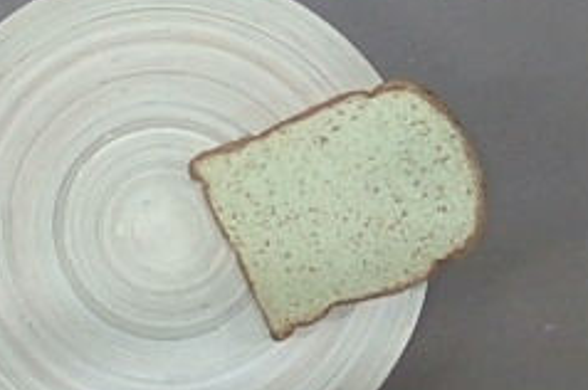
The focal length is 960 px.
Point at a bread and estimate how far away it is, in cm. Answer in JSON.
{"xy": [339, 206], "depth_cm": 52.0}
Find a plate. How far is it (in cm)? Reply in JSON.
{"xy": [87, 312], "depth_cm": 57.8}
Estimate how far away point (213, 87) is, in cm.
54.5
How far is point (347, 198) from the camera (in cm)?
51.8
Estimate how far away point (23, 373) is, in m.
0.572
